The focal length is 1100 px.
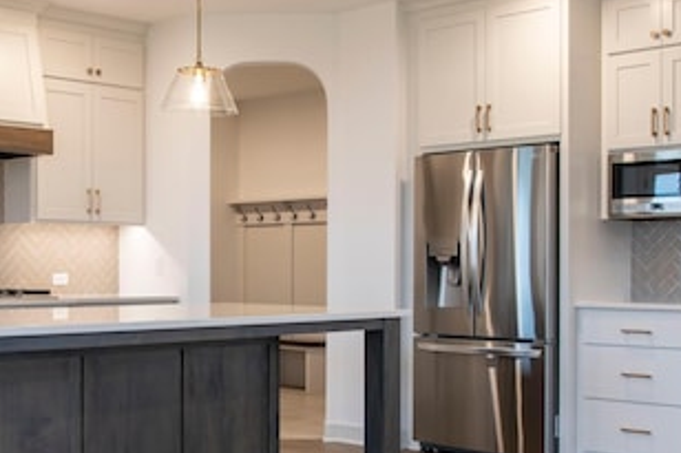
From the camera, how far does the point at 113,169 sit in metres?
6.73

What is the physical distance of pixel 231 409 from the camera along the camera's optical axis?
4289 millimetres

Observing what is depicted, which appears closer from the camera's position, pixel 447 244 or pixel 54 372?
pixel 54 372

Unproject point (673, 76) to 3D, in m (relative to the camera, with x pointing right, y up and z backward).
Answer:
(1.64, 0.74, -5.83)

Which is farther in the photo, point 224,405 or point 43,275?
point 43,275

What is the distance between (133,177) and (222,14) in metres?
1.13

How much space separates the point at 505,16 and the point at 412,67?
0.61 metres

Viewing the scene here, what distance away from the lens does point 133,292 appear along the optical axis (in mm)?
6914

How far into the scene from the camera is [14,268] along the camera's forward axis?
21.2 ft

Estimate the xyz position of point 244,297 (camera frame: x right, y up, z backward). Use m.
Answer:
(-0.88, -0.65, -10.10)

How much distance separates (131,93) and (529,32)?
2.43 m

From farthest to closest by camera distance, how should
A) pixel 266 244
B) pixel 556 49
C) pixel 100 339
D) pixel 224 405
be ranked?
pixel 266 244, pixel 556 49, pixel 224 405, pixel 100 339

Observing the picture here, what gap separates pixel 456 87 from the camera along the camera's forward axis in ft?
20.6

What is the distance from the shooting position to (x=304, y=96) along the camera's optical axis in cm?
949

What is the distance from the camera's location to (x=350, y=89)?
6.59m

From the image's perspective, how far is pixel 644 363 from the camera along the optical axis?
5606 mm

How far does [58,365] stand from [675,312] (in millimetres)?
3159

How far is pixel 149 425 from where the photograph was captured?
3948 millimetres

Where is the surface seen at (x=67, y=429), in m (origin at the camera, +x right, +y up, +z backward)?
(-0.93, -0.69, -3.66)

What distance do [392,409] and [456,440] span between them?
1.64 metres

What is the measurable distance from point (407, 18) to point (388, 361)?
268 cm

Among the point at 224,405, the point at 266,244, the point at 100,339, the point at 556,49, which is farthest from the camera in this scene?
the point at 266,244

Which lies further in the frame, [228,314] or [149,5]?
[149,5]
